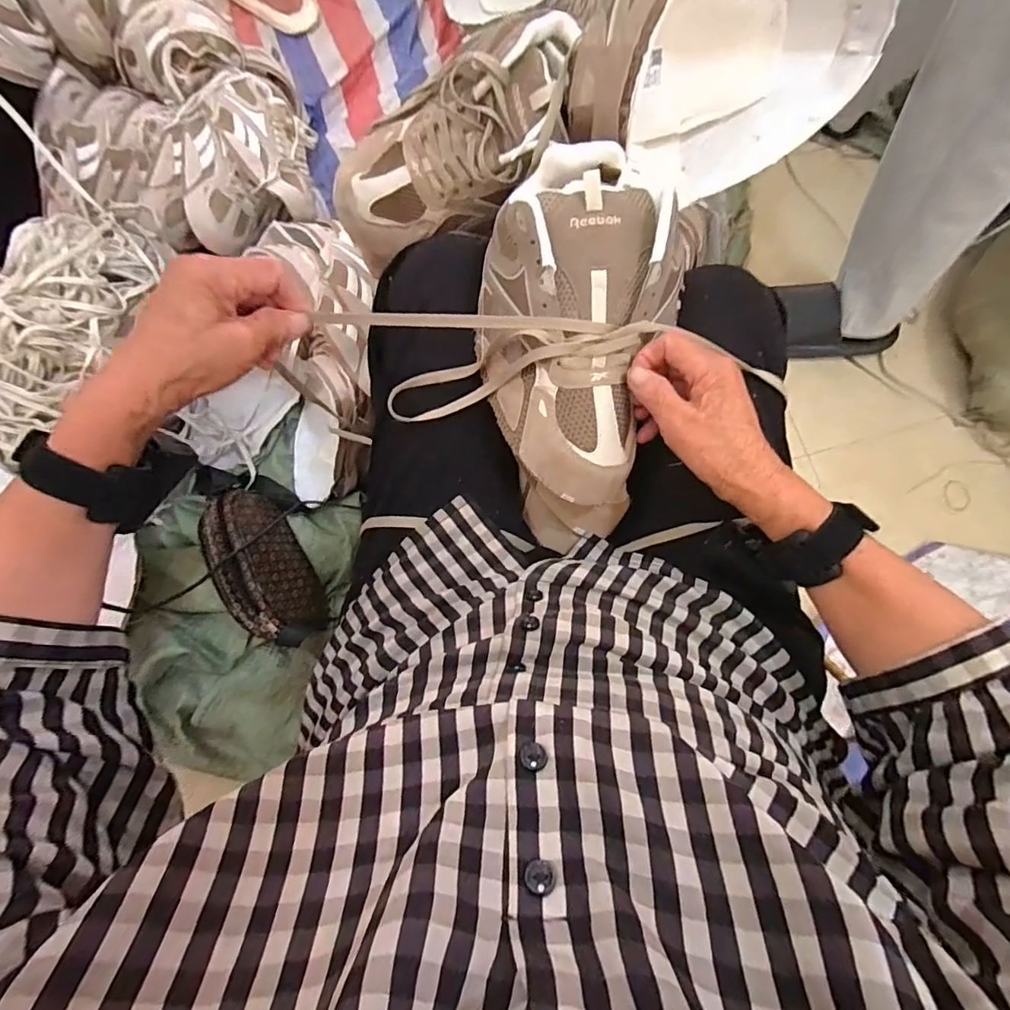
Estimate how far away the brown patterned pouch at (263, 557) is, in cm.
69.6
